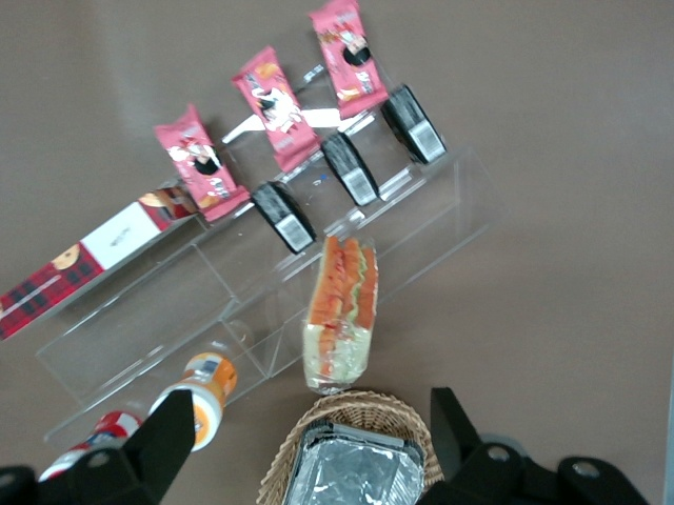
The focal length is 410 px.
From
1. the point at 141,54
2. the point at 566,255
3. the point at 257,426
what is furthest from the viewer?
the point at 257,426

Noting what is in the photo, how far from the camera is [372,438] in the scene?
19.95 inches

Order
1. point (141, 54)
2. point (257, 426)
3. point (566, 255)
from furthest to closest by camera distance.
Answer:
point (257, 426) → point (566, 255) → point (141, 54)

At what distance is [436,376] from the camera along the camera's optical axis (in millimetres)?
570

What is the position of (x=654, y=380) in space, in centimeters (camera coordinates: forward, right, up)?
(57.5, 44.8, -18.2)

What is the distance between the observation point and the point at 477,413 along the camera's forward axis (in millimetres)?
581

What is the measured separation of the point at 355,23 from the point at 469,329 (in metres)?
0.407

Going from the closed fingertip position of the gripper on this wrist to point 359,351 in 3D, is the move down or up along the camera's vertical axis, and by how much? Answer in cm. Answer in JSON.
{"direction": "down", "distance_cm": 2.1}

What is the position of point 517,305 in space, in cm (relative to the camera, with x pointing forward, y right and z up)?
(55.3, 24.1, -7.2)

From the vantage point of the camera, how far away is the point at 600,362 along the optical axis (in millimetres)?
570

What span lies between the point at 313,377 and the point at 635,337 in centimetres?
48.0

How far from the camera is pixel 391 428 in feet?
1.748

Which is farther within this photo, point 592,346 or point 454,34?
point 592,346

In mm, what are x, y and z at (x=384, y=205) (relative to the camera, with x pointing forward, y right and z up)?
(525, 56, 61)

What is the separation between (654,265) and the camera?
0.545 metres

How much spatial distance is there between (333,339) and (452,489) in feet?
0.724

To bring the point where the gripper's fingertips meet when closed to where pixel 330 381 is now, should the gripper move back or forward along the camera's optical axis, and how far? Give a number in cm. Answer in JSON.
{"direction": "forward", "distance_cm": 20.8}

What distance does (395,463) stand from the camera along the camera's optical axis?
50.9cm

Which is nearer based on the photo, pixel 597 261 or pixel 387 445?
pixel 387 445

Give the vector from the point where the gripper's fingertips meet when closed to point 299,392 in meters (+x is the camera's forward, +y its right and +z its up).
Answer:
(0.417, -0.049, -0.144)

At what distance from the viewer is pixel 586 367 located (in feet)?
1.873

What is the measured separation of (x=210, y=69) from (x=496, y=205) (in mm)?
400

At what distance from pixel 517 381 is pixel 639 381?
17.7cm

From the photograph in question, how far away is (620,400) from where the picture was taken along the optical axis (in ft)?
1.904

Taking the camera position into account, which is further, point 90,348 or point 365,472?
point 90,348

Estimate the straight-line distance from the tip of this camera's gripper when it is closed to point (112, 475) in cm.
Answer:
7.7

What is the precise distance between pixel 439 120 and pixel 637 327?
40.1 cm
